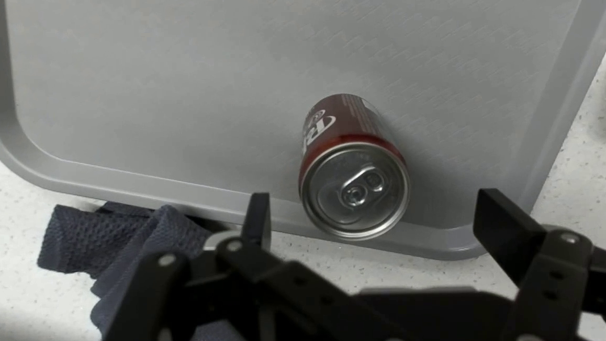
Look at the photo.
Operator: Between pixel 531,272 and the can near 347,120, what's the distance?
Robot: 128 millimetres
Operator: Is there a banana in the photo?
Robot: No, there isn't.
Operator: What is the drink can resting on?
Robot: The can is resting on a grey tray.
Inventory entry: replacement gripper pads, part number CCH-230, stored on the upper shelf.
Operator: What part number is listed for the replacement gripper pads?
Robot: The part number listed is CCH-230.
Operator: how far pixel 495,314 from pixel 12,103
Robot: 334 millimetres
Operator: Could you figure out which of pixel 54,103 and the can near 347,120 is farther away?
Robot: pixel 54,103
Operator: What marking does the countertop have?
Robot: The pale countertop is covered in small speckles.
